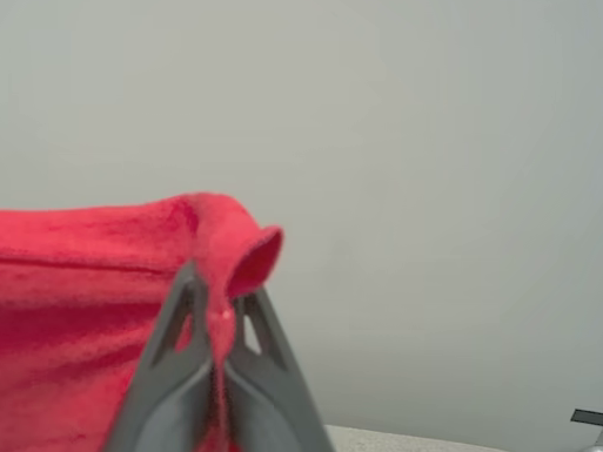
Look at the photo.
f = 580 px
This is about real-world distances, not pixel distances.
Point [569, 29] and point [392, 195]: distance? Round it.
21 cm
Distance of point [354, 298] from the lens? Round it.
69 cm
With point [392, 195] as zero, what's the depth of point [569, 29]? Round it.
-9 cm
